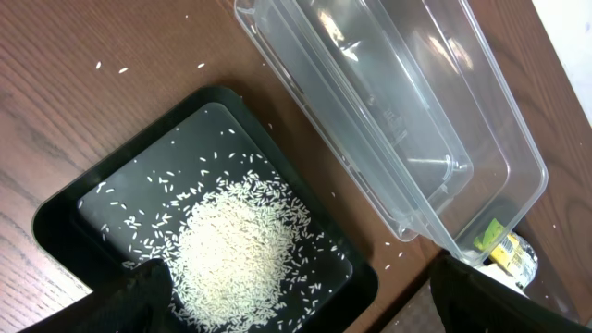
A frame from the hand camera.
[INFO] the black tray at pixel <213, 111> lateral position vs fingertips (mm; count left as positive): +81
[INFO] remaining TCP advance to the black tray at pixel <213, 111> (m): 0.21
